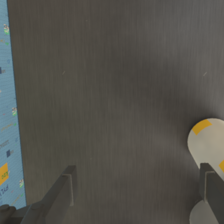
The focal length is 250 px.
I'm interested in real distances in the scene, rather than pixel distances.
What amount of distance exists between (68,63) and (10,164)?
52.6 cm

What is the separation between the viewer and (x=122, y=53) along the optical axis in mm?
270

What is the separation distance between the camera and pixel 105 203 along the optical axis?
0.311 m

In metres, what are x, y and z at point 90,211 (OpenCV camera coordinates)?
(-0.026, 0.123, 0.316)

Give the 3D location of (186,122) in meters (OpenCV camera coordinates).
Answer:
(0.085, 0.012, 0.279)

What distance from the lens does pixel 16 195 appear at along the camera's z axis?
0.749 metres

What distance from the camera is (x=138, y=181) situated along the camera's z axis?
301 mm

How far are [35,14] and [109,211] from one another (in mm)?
241

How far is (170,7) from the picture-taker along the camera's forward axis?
255 mm

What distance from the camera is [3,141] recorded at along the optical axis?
67.6 centimetres

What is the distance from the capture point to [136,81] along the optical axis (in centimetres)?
27.5

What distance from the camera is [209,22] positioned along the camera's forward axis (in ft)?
0.834

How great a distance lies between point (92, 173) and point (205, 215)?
0.447 ft

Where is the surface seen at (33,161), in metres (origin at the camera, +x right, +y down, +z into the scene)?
(-0.092, 0.059, 0.308)

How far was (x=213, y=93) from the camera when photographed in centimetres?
26.9
